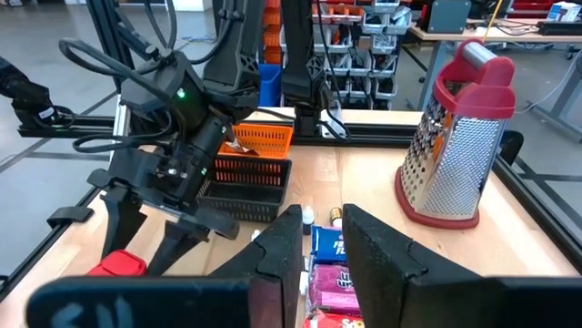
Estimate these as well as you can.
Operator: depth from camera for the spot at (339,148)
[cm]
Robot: 63.4 centimetres
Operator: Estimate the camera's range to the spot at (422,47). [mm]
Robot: 3790 millimetres
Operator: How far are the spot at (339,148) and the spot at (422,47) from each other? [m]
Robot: 3.840 metres
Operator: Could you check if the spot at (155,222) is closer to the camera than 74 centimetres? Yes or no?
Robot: Yes
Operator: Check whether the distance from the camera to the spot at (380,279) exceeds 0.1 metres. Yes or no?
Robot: No
